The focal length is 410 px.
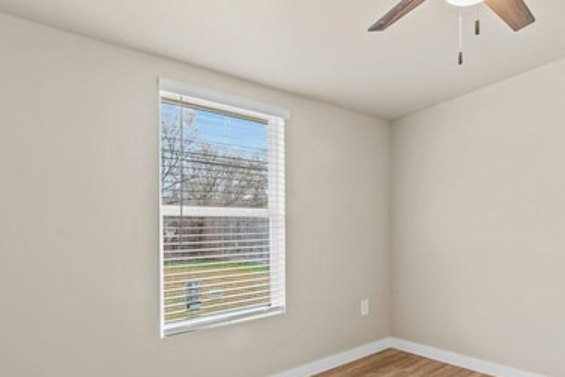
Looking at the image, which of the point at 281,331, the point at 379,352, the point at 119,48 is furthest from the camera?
the point at 379,352

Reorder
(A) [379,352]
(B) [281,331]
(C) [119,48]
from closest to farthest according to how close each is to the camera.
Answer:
1. (C) [119,48]
2. (B) [281,331]
3. (A) [379,352]

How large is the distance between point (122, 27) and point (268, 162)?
1203 mm

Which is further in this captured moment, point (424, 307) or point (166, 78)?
point (424, 307)

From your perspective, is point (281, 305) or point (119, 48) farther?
point (281, 305)

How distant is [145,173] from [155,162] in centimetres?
9

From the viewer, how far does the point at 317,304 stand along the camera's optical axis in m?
3.17

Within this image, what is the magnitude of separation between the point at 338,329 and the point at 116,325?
1.71 m

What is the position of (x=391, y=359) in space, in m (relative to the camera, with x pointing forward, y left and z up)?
(3.29, -0.93, -1.46)

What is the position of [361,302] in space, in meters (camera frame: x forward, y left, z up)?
(3.45, -0.70, -1.00)

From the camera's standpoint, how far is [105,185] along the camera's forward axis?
2.35 metres

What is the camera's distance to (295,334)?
9.87 ft

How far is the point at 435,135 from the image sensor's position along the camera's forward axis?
3394mm

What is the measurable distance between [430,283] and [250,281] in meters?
1.57

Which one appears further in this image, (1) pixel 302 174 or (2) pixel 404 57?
(1) pixel 302 174

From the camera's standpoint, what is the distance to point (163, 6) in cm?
211

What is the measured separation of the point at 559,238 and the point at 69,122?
3.01 meters

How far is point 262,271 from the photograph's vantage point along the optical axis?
116 inches

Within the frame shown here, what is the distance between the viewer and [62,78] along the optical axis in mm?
2290

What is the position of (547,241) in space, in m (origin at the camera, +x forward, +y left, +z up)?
(2.59, -1.84, -0.36)

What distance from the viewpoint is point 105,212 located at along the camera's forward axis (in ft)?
7.68

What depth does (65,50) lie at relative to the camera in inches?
90.9

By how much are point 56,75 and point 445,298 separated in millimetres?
2997
